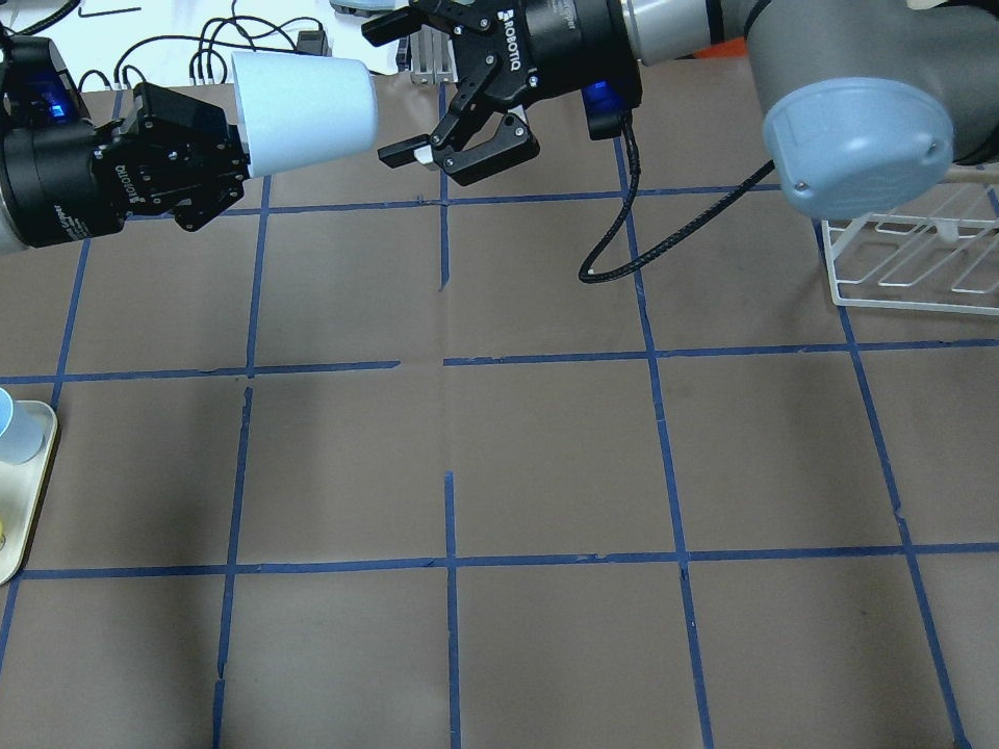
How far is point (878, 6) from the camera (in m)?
0.344
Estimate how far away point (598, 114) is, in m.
0.503
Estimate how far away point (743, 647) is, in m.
0.736
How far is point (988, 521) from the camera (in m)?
0.774
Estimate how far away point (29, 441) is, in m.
0.840
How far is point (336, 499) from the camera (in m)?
0.821
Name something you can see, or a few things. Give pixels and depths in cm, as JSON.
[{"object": "white wire dish rack", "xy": [933, 260], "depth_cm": 85.2}]
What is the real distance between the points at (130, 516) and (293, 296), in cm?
32.9
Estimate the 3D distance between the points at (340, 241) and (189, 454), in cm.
33.3
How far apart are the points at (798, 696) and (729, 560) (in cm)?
14.0
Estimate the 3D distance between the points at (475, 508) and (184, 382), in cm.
39.0
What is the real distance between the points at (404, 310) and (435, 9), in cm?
47.1
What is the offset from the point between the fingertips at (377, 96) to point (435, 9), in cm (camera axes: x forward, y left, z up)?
-3.0, -4.0, 4.5
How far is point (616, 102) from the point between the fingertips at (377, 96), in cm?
16.6
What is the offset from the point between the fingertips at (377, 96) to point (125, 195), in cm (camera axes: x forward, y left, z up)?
-1.9, 16.6, -7.3
